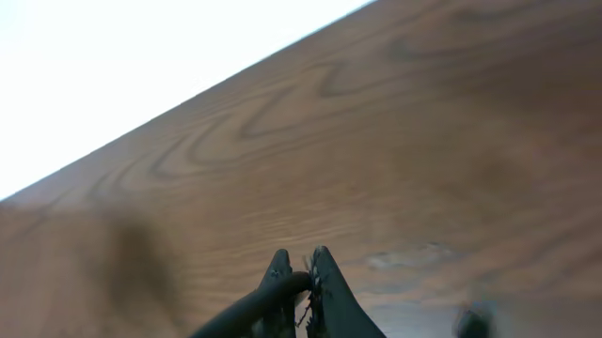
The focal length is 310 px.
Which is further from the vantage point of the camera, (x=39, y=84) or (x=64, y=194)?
(x=64, y=194)

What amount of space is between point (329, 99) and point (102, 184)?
1.624 feet

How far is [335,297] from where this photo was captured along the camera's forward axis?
0.065m

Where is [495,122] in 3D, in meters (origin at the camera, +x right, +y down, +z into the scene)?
(0.188, -0.043, 0.289)

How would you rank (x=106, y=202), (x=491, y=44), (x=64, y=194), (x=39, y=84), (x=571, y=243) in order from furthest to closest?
(x=64, y=194) > (x=106, y=202) > (x=39, y=84) > (x=491, y=44) > (x=571, y=243)

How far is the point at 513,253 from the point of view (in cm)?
26.0

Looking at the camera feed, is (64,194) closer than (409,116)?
No

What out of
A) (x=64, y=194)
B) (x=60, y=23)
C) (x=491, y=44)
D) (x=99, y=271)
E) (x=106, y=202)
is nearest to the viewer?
(x=491, y=44)

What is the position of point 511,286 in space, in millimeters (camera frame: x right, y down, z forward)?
(180, 101, 255)

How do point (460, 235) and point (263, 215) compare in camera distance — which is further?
point (263, 215)

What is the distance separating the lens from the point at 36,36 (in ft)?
1.169

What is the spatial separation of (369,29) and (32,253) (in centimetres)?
84.0

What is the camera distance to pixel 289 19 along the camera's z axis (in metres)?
0.382

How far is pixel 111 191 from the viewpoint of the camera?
0.583 m

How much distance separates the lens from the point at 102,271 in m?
0.543

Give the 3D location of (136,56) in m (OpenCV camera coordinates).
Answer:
(-0.216, -0.149, 0.406)

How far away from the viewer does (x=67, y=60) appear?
396 mm

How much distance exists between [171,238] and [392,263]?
0.335 m

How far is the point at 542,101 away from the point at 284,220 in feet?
0.947

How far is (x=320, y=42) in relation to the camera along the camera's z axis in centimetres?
41.1

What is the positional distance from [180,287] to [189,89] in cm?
30.4

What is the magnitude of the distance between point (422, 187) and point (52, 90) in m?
0.526

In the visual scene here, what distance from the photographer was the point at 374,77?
0.361 metres
